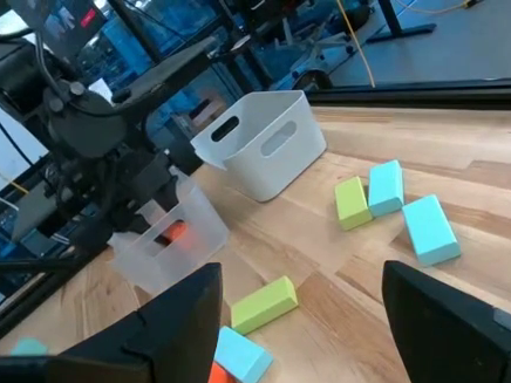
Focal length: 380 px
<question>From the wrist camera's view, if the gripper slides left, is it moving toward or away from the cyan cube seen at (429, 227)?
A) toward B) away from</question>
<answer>B</answer>
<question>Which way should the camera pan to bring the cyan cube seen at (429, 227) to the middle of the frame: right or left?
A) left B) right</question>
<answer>B</answer>
